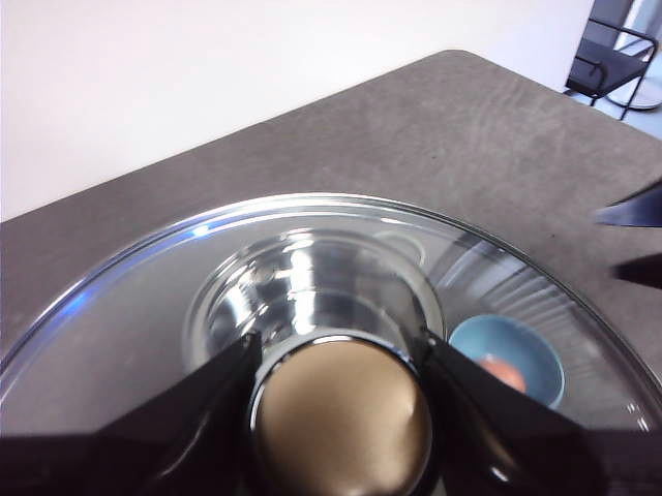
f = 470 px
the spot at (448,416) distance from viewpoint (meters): 0.103
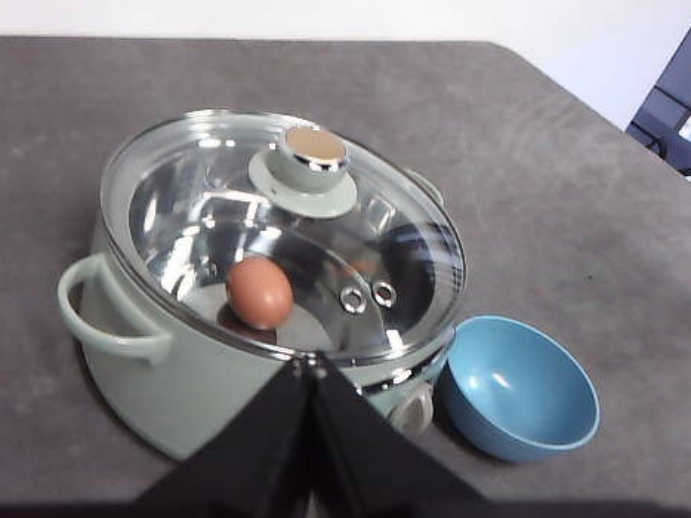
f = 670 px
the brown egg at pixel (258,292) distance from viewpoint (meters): 0.469
